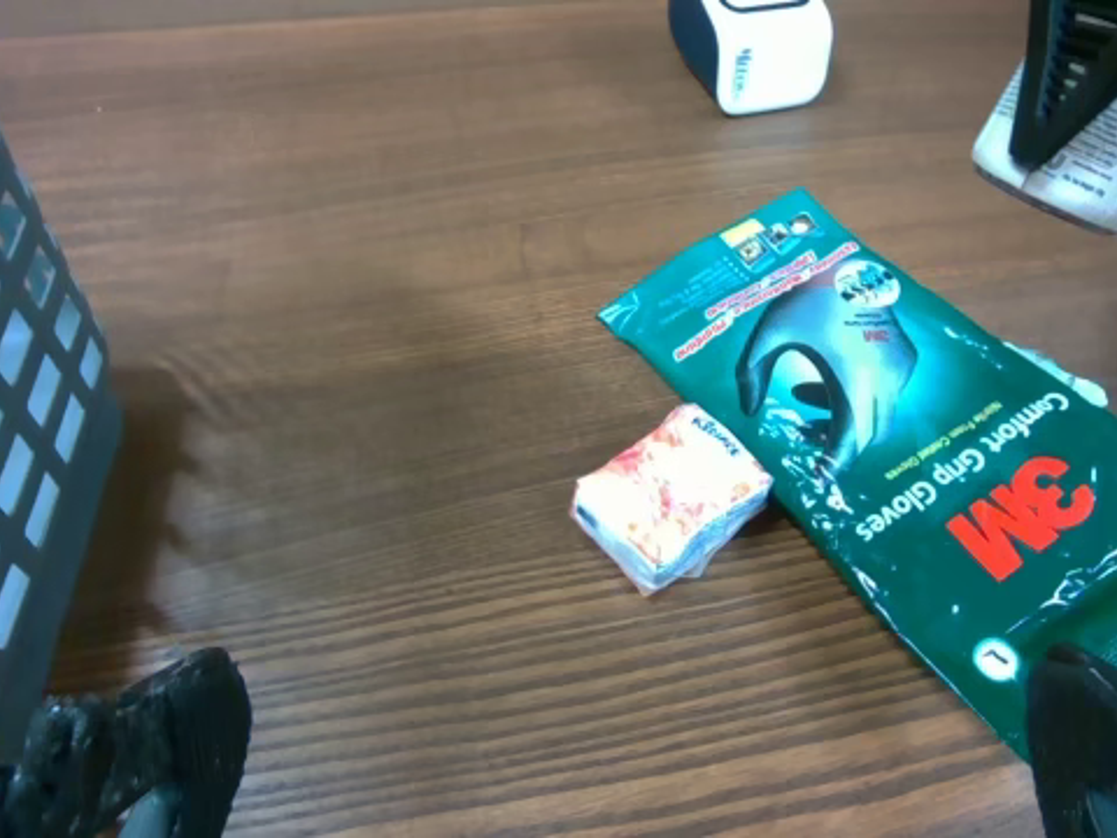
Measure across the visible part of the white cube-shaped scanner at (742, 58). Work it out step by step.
True size ≈ 10.6 cm
Edge pixels: (682, 58), (829, 58)
Size in pixels = 829 - 682 = 147 px
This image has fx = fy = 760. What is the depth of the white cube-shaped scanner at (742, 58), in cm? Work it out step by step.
Depth = focal length * true size / size in pixels = 760 * 10.6 / 147 = 54.8 cm
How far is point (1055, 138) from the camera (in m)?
0.24
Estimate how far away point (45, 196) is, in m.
0.45
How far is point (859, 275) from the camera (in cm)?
38.8
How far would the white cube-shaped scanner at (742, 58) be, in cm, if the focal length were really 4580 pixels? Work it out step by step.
Depth = focal length * true size / size in pixels = 4580 * 10.6 / 147 = 330.3 cm
